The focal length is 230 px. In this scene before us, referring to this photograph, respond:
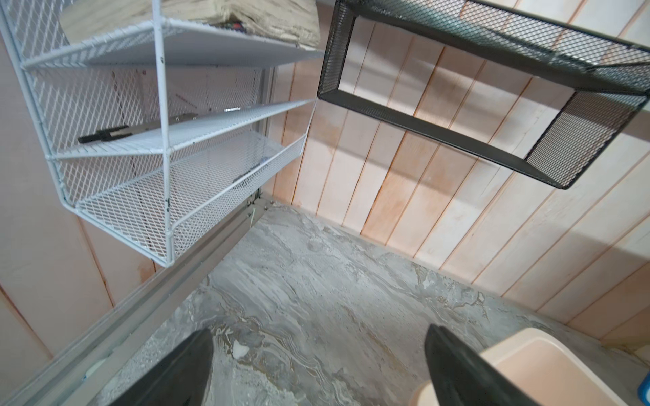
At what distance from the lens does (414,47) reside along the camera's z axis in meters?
0.363

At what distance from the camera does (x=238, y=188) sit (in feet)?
0.911

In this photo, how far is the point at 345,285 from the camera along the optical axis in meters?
0.400

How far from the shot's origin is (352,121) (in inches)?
17.51

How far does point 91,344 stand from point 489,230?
0.649 metres

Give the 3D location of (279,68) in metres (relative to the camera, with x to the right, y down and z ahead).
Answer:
(-0.074, -0.246, 0.428)

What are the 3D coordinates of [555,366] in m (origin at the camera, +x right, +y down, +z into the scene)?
(0.228, 0.143, 0.218)

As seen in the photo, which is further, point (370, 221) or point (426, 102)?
point (370, 221)

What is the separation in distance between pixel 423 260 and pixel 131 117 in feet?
1.824

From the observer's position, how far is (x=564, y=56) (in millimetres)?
248

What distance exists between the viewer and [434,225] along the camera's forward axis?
0.492 metres

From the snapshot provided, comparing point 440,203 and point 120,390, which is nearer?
point 120,390

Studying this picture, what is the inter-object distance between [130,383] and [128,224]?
159 millimetres

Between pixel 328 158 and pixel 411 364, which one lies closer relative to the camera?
pixel 411 364

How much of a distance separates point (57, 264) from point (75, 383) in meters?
0.114

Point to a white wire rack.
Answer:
(166, 139)

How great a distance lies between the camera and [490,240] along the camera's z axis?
472mm

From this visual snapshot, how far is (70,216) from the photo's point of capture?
0.227 meters
